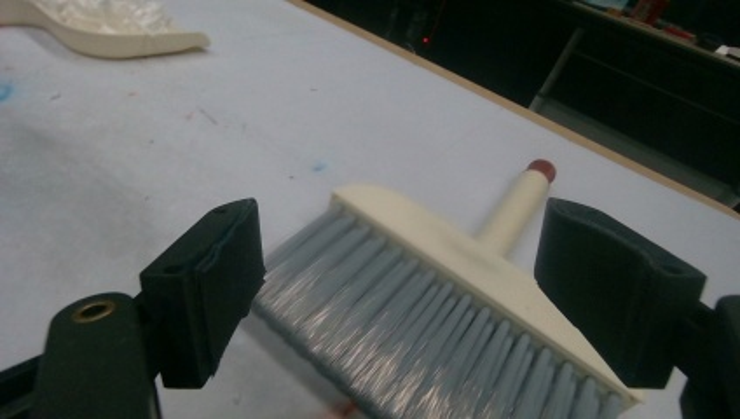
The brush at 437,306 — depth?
16.6 cm
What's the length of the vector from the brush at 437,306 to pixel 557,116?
163.2 cm
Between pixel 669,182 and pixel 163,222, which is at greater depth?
pixel 669,182
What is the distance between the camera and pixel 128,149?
21.3 cm
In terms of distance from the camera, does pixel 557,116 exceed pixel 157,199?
yes
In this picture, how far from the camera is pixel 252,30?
40.8 cm
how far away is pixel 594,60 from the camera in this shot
139.8 cm
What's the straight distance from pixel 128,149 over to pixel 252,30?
25.2 cm
